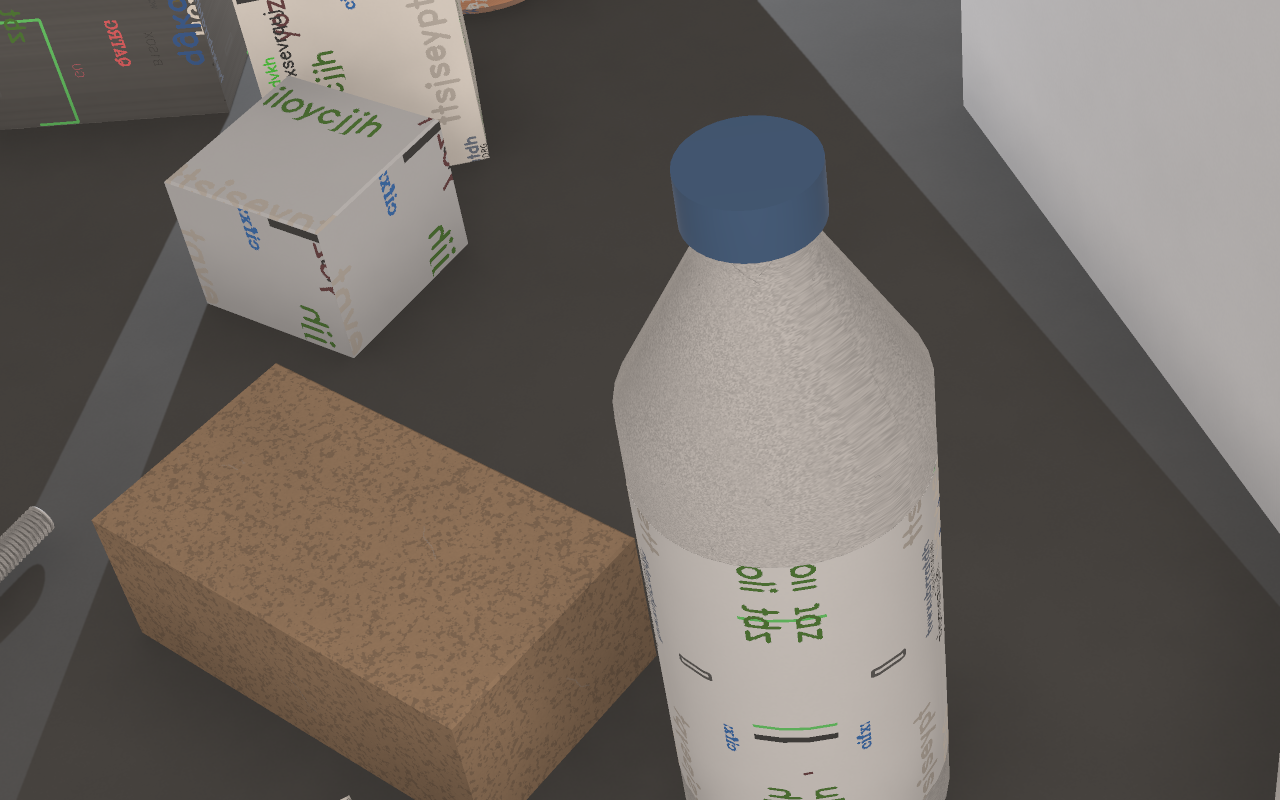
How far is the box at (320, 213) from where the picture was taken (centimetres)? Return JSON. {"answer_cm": 64.2}
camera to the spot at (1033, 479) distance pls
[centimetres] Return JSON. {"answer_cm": 59.7}
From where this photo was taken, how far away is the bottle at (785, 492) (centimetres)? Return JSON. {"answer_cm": 41.5}
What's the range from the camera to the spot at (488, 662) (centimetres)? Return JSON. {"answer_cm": 50.9}
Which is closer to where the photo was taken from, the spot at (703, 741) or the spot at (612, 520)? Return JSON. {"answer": "spot at (703, 741)"}
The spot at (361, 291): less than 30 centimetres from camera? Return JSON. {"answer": false}
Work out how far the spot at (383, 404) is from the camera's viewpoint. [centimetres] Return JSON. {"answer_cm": 65.5}
